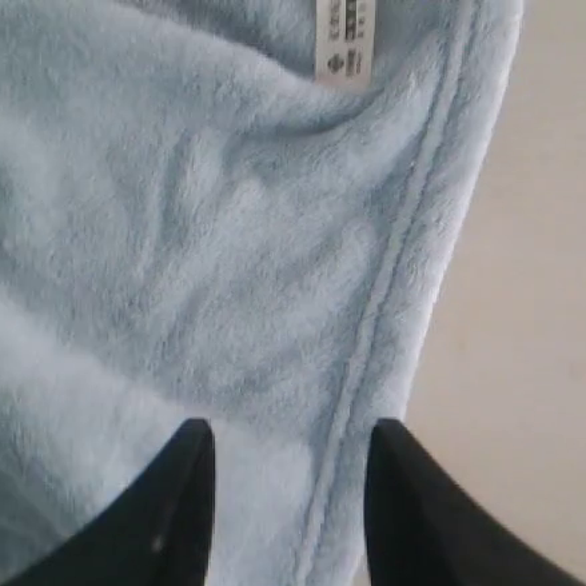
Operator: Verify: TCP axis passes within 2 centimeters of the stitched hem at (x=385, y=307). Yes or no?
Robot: no
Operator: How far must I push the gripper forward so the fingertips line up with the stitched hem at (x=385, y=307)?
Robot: 12.0 centimeters
